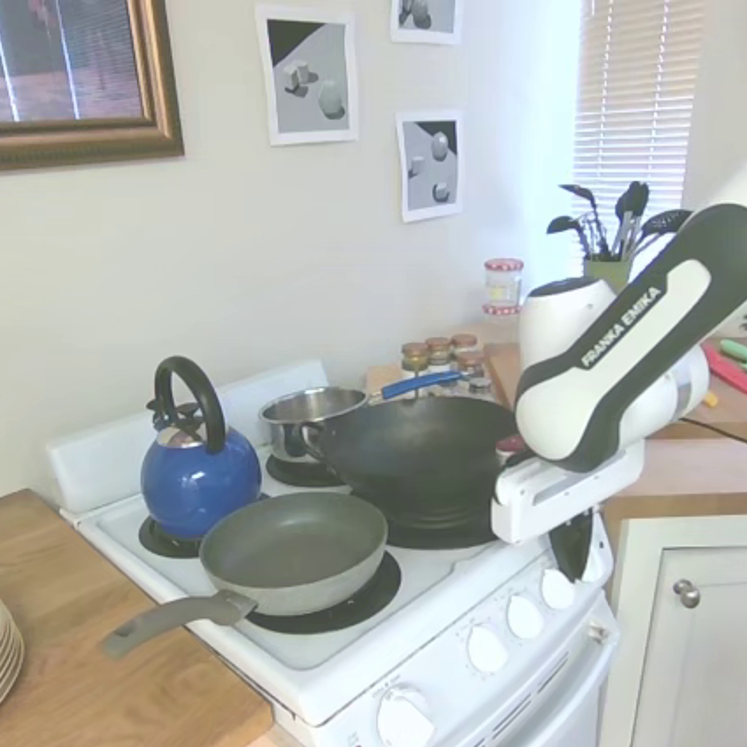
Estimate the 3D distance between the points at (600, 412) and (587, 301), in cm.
14.6
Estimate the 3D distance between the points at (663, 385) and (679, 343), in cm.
10.9
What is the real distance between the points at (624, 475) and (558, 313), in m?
0.234
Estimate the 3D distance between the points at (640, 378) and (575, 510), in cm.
27.9
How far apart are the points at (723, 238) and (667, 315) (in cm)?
5.9
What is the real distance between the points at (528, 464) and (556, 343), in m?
0.131
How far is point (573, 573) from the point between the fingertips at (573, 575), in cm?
2.0
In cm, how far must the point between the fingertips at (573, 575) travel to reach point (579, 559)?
3.1
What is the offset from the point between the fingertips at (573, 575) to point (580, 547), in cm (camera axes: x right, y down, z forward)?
-0.1, -3.7, -2.6
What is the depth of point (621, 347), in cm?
49.6
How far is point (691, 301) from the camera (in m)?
0.448
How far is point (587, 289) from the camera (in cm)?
62.9
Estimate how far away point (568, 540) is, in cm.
75.9
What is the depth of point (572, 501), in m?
0.732
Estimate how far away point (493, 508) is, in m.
0.718
